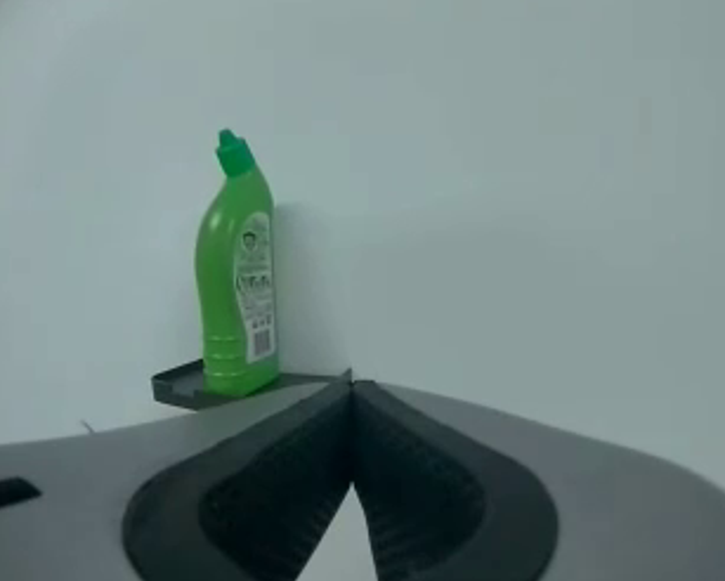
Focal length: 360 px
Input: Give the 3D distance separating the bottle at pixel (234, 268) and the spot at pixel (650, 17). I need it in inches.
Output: ~18.6 in
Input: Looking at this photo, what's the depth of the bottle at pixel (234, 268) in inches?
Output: ~11.3 in
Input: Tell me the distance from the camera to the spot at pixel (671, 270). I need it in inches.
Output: ~10.2 in
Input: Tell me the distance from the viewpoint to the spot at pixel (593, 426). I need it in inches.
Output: ~11.3 in
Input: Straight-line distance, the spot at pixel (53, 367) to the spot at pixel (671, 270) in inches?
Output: ~32.4 in
